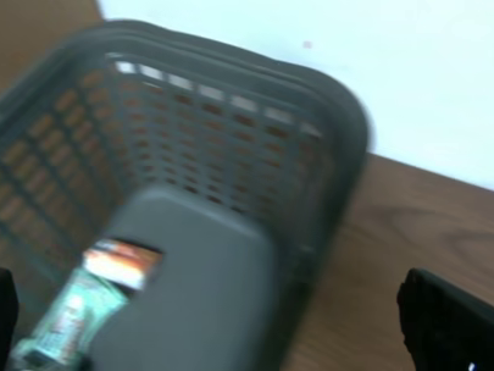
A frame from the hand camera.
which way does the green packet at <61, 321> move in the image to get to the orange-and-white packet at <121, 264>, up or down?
up

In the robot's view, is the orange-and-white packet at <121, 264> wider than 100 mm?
No.

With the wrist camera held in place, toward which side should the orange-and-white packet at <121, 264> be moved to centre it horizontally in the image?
right

